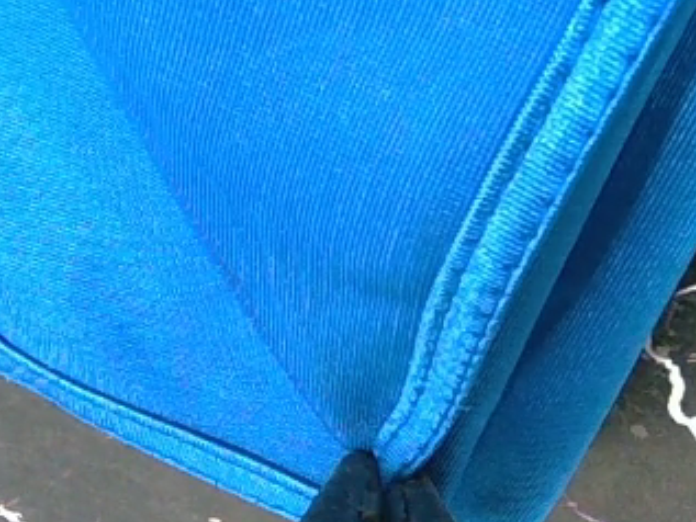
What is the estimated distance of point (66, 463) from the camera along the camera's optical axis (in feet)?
0.585

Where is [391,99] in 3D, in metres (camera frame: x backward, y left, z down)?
(-0.113, -0.005, -0.019)

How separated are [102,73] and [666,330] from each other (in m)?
0.080

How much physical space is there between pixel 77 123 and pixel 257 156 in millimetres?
27

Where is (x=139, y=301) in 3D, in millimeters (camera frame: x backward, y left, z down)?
(-144, 31, 6)

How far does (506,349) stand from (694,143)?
1.32 inches

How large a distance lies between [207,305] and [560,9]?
6.7 cm

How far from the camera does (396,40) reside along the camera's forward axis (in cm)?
11.0

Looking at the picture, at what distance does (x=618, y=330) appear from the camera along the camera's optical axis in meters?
0.117

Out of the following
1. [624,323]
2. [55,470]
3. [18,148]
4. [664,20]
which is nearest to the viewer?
[664,20]

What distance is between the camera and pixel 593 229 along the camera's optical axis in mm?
110

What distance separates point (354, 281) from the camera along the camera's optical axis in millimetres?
127

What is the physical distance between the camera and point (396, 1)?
0.353ft

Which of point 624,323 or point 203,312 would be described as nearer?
point 624,323

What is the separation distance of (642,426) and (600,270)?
0.092 ft

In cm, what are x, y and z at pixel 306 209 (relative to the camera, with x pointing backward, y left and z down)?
(-12.5, 0.5, -0.6)

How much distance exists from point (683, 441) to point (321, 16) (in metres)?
0.073

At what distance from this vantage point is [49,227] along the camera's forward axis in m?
0.143

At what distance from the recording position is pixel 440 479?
130 millimetres

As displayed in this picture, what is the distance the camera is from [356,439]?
0.142 m

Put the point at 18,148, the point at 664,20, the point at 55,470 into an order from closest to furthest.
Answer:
1. the point at 664,20
2. the point at 18,148
3. the point at 55,470

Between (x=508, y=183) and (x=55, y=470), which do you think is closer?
(x=508, y=183)

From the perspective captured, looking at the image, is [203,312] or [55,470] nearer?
[203,312]
